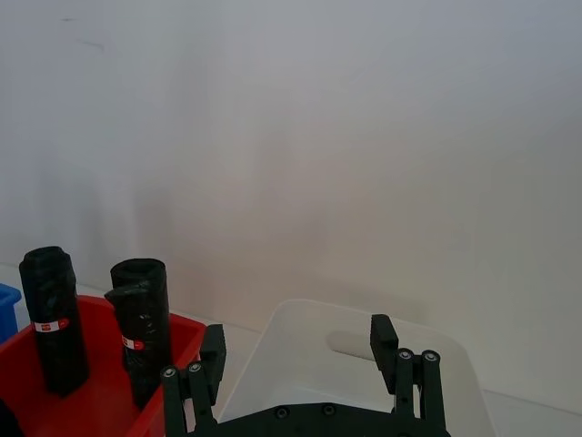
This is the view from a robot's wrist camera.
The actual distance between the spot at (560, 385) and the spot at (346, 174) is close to 36 cm.
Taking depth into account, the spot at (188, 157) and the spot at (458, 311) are 37 cm apart.
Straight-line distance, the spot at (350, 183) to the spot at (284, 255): 13 cm.
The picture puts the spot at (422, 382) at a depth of 13 cm.
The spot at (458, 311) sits 42 cm from the camera.
